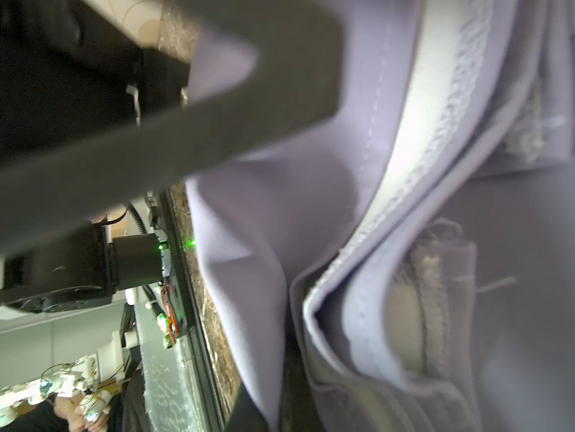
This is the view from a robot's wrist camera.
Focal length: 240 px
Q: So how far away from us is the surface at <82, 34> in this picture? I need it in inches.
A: 3.1in.
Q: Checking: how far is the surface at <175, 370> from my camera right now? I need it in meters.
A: Around 0.347m.
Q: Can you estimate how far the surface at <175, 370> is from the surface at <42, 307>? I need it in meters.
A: ~0.189m
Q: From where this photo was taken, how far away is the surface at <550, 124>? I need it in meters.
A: Looks like 0.053m.
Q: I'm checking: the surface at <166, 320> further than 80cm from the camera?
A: nope
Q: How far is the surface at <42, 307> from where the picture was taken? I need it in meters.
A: I'd say 0.232m.
